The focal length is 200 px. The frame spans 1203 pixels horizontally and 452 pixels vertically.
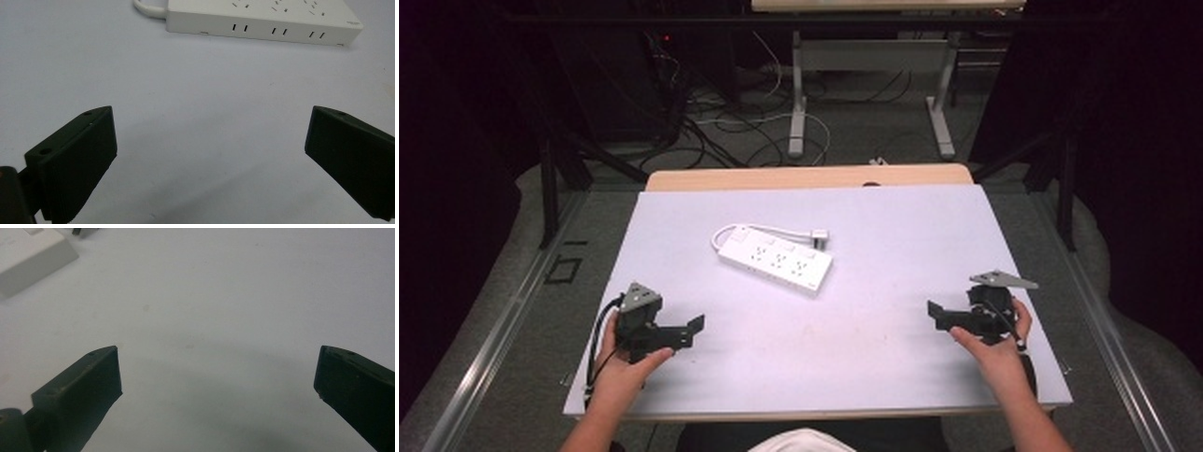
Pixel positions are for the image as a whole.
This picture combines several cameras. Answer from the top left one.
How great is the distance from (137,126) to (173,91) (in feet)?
0.143

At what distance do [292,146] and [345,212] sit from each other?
0.170 ft

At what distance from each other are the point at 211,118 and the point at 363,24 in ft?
0.868

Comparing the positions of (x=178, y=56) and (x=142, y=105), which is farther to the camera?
(x=178, y=56)

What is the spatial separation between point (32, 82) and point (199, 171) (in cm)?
15.1

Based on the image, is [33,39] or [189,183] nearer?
[189,183]

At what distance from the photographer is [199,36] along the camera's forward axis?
216 millimetres

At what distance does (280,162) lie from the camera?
0.147 m

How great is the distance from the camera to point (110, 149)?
86mm

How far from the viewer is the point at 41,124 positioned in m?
0.143

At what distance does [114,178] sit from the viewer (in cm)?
12.9

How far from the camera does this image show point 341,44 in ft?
0.763

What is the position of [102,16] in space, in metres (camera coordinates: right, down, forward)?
(-0.103, -0.104, 0.217)

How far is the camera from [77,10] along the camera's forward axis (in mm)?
218

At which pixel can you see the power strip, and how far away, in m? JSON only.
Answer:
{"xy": [266, 21], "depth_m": 0.208}

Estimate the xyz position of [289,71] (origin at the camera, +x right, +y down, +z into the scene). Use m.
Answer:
(0.093, -0.041, 0.202)

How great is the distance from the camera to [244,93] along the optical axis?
0.591 ft

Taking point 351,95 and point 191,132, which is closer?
point 191,132
